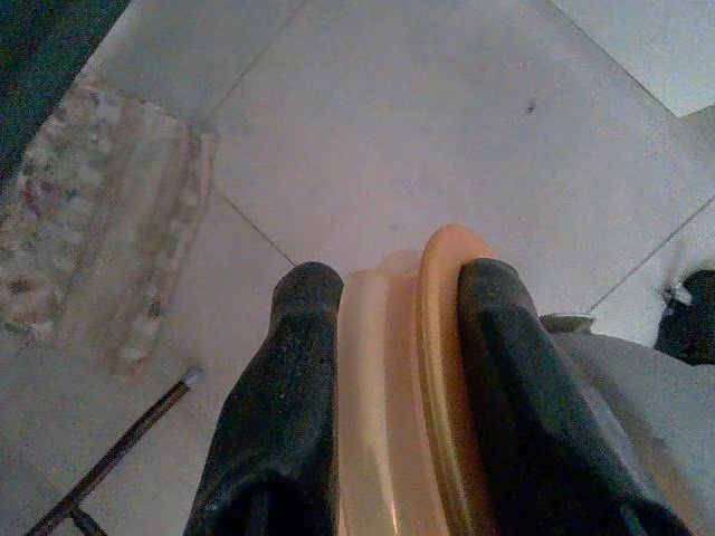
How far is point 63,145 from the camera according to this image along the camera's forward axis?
0.63m

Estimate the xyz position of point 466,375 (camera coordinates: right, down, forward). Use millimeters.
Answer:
(16, 17, 71)

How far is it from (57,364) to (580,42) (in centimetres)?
86.1

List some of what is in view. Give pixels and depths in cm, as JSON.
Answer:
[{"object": "patterned mat", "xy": [88, 222], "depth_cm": 64.7}]

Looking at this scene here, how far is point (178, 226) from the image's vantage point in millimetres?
645

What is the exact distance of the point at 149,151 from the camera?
2.082 ft

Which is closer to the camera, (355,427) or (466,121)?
(355,427)

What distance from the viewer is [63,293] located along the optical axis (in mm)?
662

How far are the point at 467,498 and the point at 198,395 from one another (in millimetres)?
692

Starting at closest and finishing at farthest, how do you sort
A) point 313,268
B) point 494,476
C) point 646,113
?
point 494,476 → point 313,268 → point 646,113

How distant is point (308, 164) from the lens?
25.04 inches

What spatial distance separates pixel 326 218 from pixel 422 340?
578 millimetres

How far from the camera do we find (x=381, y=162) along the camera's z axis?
0.62 m

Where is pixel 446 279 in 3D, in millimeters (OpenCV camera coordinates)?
(16, 2, 88)

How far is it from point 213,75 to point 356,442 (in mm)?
668

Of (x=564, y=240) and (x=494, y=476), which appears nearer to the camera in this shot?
(x=494, y=476)

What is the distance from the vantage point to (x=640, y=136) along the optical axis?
58.4 cm

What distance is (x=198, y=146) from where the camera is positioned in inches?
25.05
